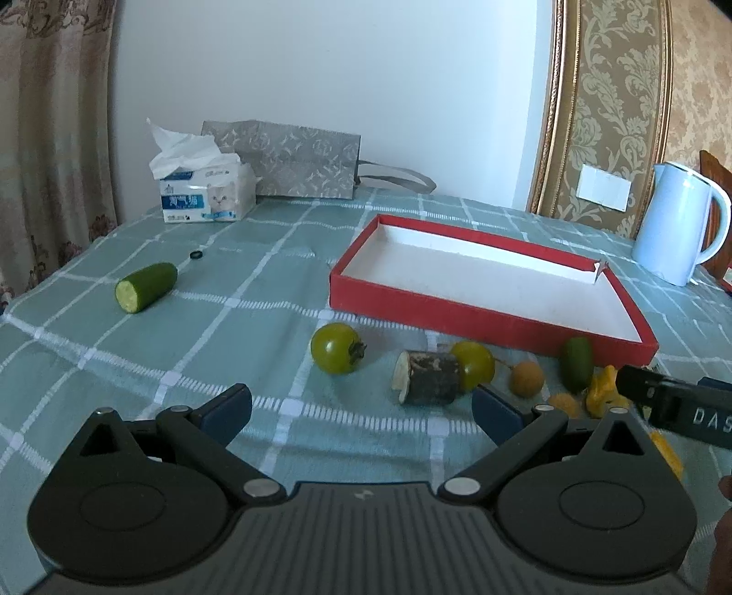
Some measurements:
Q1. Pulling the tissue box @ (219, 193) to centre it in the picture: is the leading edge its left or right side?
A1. right

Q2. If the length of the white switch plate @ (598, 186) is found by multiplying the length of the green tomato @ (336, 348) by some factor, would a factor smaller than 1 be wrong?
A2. yes

